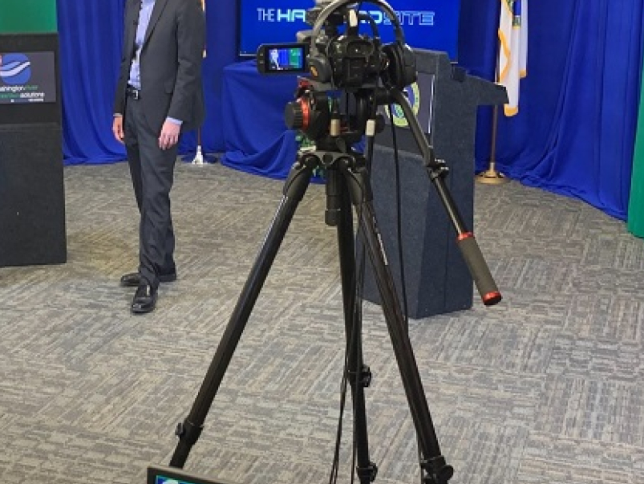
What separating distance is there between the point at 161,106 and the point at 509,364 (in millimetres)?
1841

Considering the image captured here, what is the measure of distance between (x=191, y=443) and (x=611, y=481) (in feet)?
6.13

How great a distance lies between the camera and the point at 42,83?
18.7ft

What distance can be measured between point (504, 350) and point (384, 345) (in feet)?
1.56

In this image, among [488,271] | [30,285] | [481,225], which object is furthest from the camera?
[481,225]

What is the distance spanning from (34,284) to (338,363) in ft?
5.50

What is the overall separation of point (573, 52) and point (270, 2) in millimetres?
2059

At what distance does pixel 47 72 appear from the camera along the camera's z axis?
18.7 ft

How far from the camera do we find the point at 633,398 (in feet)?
14.4

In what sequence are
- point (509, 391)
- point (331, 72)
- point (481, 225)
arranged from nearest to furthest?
1. point (331, 72)
2. point (509, 391)
3. point (481, 225)

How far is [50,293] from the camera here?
5.42 metres

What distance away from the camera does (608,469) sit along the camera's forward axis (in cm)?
383

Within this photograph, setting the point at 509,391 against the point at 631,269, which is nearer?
the point at 509,391

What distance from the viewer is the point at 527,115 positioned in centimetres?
824

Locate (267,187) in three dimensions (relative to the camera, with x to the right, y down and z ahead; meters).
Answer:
(-0.36, -0.36, 7.82)

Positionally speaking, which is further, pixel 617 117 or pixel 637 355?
pixel 617 117

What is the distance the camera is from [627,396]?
4418 millimetres

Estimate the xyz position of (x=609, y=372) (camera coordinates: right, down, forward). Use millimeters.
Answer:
(1098, 498, 4655)

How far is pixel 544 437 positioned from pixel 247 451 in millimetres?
1001

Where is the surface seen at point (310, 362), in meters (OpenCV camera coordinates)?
(-0.04, 0.47, 4.67)

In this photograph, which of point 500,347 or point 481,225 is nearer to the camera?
point 500,347

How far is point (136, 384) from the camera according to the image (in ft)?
14.4

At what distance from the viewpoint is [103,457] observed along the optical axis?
12.5 ft
